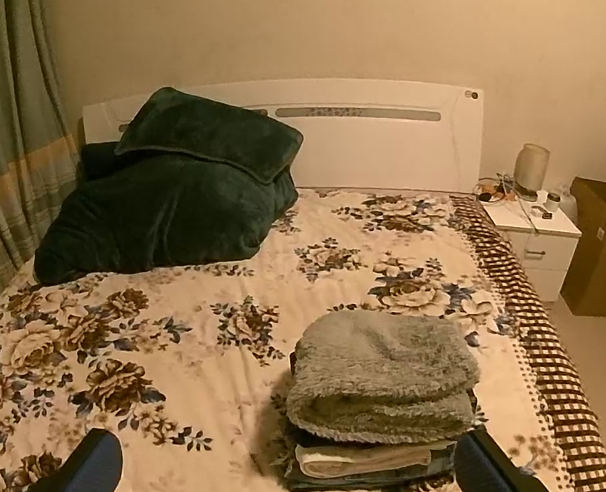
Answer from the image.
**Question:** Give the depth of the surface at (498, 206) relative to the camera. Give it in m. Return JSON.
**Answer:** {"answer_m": 1.68}

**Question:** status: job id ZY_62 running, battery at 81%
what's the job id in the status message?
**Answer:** ZY_62

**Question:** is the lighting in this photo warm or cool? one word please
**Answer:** warm

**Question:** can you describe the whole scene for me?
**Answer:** it's a bedroom with a bed covered in a floral spread and a white headboard against a plain wall. a dark green plush bundle sits near the headboard, and a stack of folded fabric with a fuzzy grey piece on top is closer to the camera. a white nightstand with some small items stands to the right, and a curtain hangs on the left.

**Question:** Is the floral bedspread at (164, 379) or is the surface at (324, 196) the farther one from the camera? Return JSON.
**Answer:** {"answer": "surface at (324, 196)"}

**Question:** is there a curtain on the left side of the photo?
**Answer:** yes, there is

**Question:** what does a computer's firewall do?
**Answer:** filters network traffic to block unwanted connections

